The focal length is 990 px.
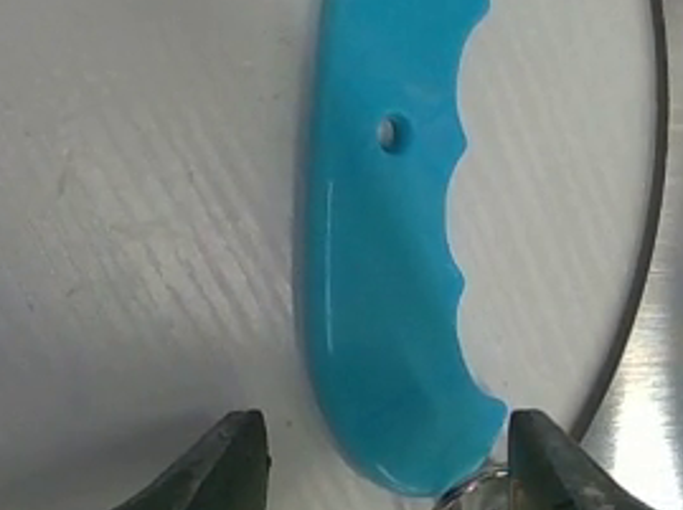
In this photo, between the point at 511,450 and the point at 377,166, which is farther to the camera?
the point at 377,166

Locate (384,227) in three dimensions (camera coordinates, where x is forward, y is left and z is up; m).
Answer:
(0.157, -0.007, 0.004)

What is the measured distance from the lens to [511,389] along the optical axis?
175 millimetres

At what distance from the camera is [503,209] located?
171 mm

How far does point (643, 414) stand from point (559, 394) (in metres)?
0.023

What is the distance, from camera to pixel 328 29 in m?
0.151

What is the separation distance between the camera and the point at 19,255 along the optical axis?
0.439 ft

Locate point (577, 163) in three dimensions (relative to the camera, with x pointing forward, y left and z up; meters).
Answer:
(0.178, -0.043, 0.016)

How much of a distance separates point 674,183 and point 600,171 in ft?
0.063

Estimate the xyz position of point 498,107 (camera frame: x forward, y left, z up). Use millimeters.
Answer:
(169, -27, 25)

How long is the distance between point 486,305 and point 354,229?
31 mm

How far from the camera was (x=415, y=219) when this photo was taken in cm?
15.9

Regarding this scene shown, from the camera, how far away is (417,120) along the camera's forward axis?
15.8 centimetres

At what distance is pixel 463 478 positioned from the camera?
0.552ft

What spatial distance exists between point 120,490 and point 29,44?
0.206ft

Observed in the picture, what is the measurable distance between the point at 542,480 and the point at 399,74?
72 millimetres

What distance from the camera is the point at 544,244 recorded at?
176 millimetres

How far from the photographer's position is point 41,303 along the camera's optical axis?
0.136 m

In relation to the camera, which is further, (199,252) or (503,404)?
(503,404)
